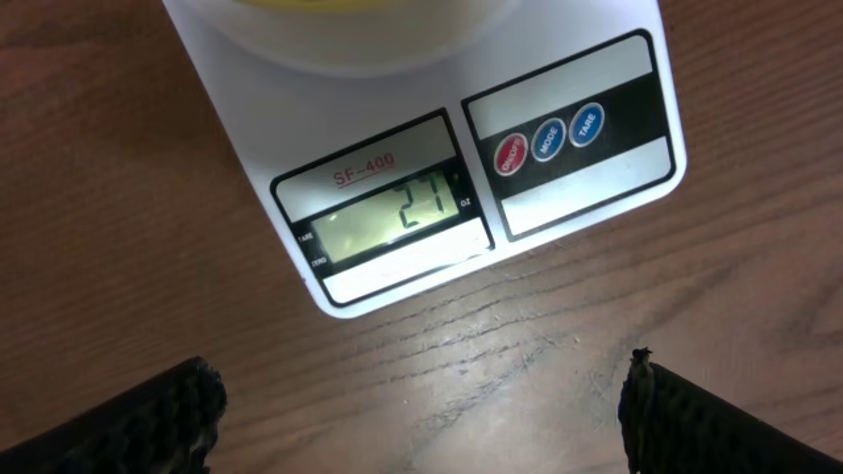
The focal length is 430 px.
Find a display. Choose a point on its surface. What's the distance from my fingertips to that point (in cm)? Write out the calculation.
Where the fingertips would meet: at (420, 389), depth ≈ 9.5 cm
Display: at (416, 204), depth ≈ 15.7 cm
Ahead = object depth - fingertip depth = 15.7 - 9.5 = 6.2 cm
Right of the fingertips ≈ -0.2 cm
Down from the fingertips ≈ -4.6 cm
Total distance = √(ahead² + right² + down²) = √(6.2² + (-0.2)² + (-4.6)²) = 7.7 cm
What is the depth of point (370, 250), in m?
0.16
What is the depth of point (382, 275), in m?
0.16
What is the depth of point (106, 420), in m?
0.07
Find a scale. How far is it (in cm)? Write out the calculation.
Position in the image: (440, 153)
Opposite edges: (240, 159), (685, 159)
Apparent span = 685 - 240 = 445 px
Physical span ≈ 16.1 cm
Depth = focal length · physical span / apparent span = 430 · 16.1 / 445 = 15.6 cm
